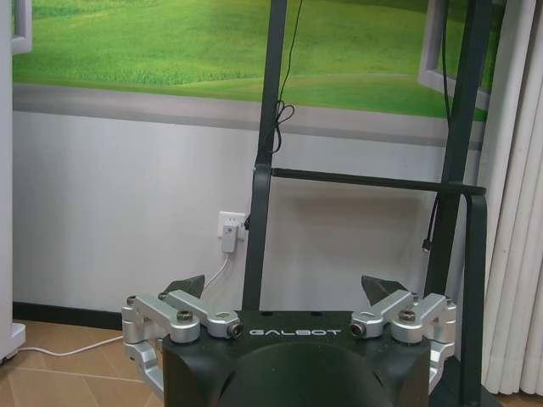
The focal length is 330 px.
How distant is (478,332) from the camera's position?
0.759m

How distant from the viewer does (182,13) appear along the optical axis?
3.198ft

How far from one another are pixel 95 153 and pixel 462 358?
1.155 metres

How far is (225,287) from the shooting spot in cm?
107.6

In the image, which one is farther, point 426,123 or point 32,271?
point 32,271

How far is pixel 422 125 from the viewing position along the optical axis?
0.992 meters

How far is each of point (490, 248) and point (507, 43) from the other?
1.812 ft

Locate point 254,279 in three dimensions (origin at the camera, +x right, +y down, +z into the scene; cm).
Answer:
(-2.7, 16.8, 76.0)

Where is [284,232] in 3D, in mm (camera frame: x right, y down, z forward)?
(58, 85, 1049)

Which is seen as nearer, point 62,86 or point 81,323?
point 62,86

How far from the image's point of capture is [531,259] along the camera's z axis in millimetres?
875

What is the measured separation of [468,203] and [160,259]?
894 mm

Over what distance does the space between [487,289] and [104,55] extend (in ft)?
4.265

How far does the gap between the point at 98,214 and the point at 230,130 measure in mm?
502

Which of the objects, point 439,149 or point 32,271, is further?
point 32,271

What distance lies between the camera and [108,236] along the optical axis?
107.2 cm

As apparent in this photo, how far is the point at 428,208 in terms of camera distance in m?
1.024

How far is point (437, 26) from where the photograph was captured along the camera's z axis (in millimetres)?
953

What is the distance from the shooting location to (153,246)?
3.508 feet

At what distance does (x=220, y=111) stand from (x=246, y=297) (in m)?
0.564

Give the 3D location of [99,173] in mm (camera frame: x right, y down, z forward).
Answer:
(-526, -103, 1046)
